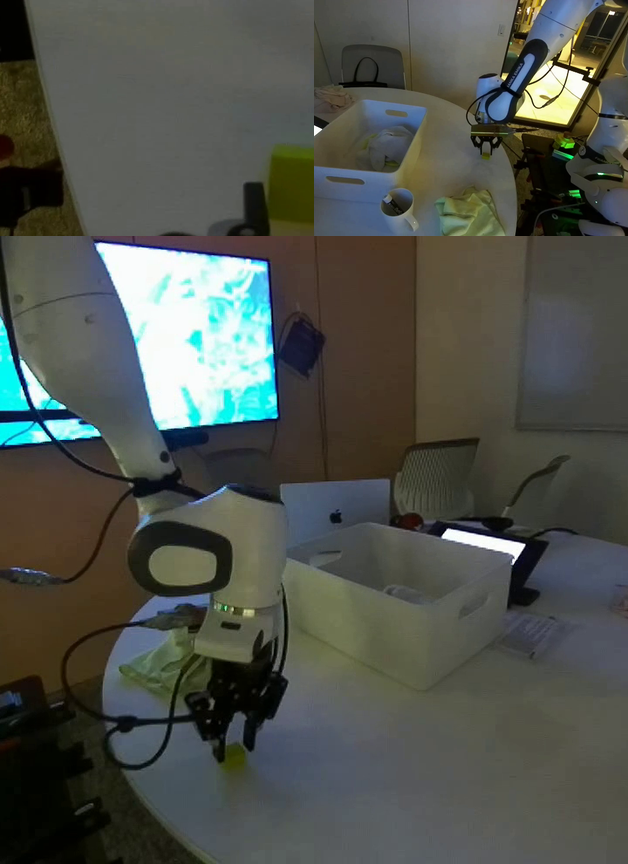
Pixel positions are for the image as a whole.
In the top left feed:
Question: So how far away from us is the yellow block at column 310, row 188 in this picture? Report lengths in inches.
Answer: I'd estimate 6.3 inches.

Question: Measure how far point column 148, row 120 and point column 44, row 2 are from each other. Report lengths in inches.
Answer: I'd say 2.5 inches.

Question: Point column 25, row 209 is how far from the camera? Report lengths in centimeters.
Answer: I'd say 26.7 centimeters.

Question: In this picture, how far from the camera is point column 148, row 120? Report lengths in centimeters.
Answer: Its depth is about 19.3 centimeters.

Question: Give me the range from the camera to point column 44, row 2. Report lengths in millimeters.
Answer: It's about 196 millimeters away.

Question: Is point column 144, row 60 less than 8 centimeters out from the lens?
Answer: No.

